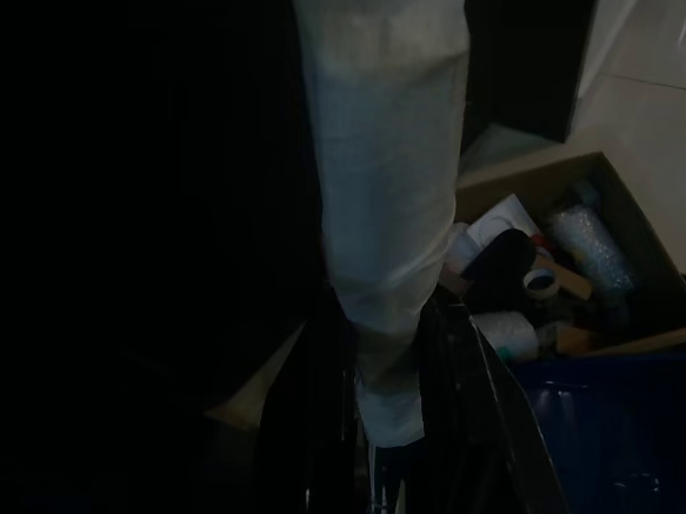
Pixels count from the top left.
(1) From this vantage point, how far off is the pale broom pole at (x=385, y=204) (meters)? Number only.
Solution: 0.063
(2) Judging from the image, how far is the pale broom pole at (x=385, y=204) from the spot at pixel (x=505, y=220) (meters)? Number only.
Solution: 0.704
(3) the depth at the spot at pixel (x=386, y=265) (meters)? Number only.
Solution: 0.070
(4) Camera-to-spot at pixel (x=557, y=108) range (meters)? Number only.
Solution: 0.858
